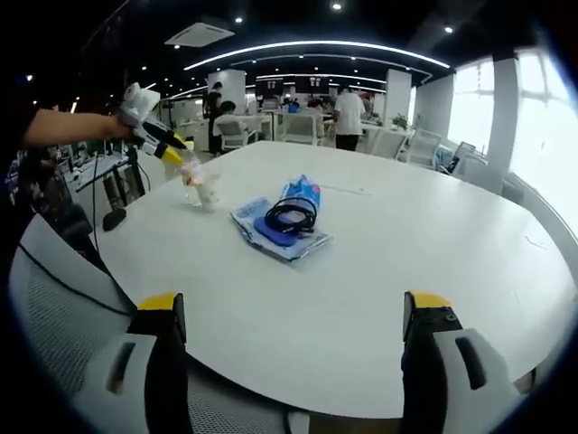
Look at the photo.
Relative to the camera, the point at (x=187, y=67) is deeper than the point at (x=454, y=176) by 227.9 cm.
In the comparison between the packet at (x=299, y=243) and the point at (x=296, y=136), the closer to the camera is the packet at (x=299, y=243).
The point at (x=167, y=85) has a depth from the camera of 442.6 cm.
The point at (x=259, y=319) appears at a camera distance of 23.2 cm.
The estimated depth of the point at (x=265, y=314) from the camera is 24.1 cm.
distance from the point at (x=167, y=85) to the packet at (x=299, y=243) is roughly 745.9 cm
